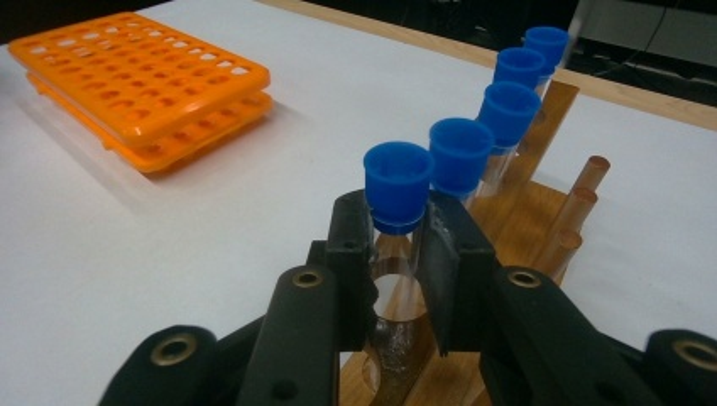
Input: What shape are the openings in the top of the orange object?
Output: They are round holes.
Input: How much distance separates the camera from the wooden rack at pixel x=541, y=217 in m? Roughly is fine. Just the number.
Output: 0.22
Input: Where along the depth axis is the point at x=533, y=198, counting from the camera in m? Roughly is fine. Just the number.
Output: 0.23
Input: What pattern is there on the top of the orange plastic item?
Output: Rows of holes in a grid
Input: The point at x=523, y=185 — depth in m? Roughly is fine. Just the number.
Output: 0.14
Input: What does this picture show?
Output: A black gripper is closed around a clear, blue-capped tube in a wooden rack, with more capped tubes behind it and an orange plastic rack off to the left on a white surface.
